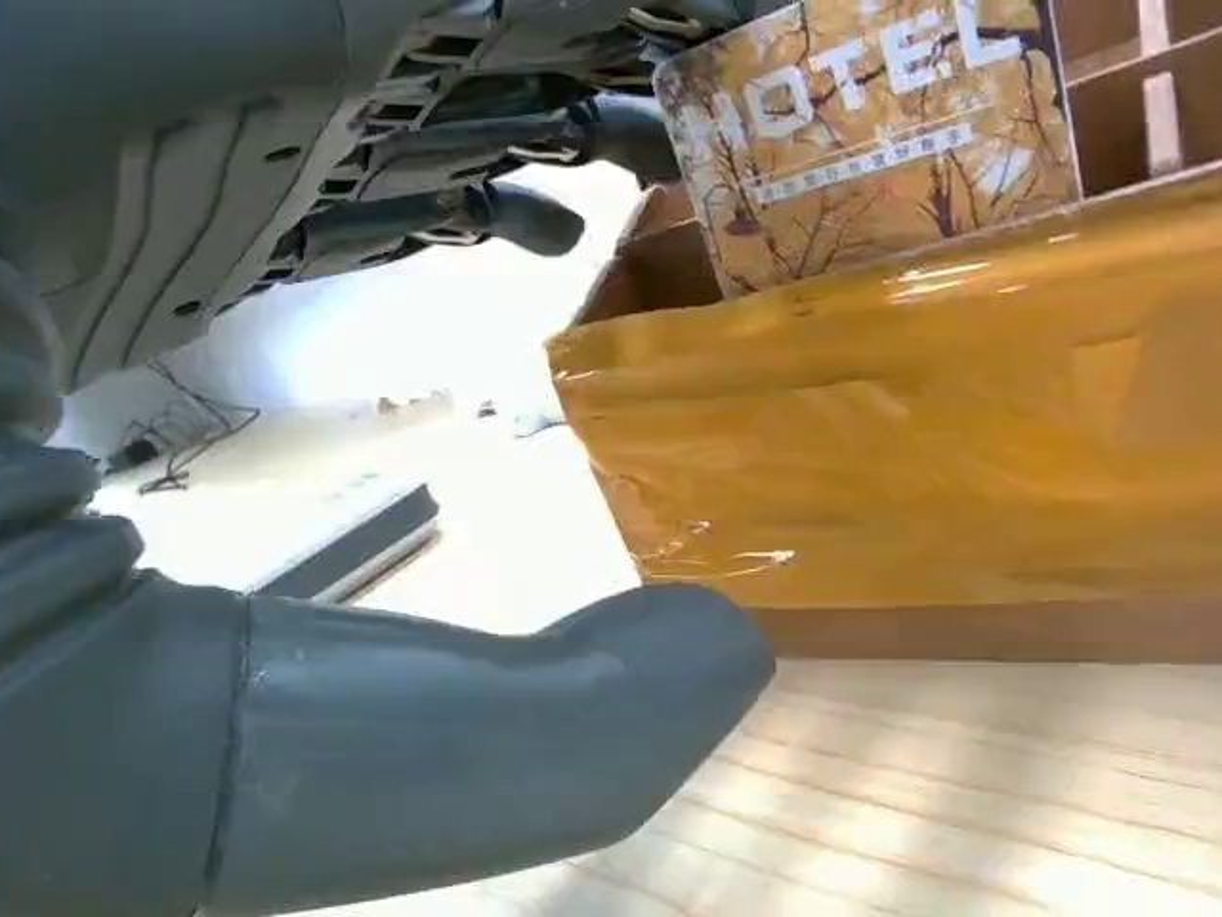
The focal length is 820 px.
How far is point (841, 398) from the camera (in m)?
0.126
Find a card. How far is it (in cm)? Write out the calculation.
Location: (867, 119)
Opposite edges: (686, 175), (1052, 68)
Size in the image = sqrt((1052 - 686)^2 + (175 - 68)^2) = 381 px
Actual size ≈ 5.2 cm
Depth = focal length * actual size / size in the image = 820 * 5.2 / 381 = 11.2 cm
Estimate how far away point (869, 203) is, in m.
0.116
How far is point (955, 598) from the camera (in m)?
0.137
